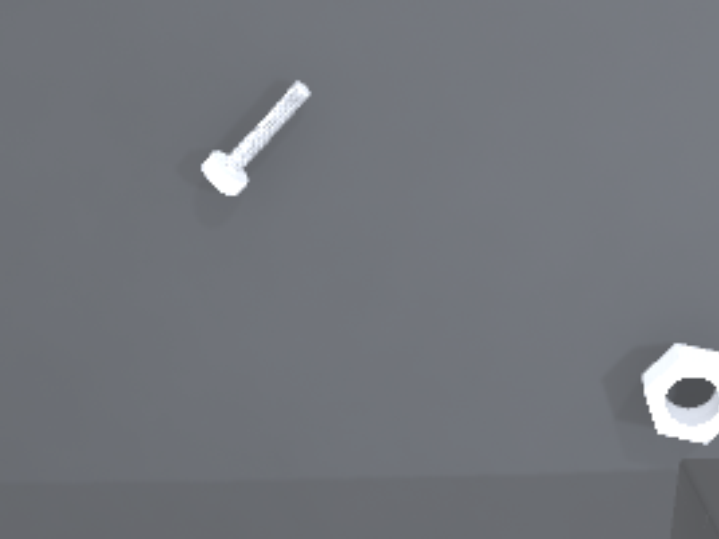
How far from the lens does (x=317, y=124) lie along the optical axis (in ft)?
1.116

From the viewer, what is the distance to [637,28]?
31.3 centimetres

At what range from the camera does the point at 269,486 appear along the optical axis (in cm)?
38.3

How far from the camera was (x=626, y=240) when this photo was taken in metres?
0.331

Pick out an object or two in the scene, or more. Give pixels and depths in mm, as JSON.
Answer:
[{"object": "bolt", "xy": [232, 164], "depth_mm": 339}, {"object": "nut", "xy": [701, 416], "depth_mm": 335}]

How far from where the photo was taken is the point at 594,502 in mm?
359

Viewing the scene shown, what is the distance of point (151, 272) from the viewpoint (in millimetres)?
367
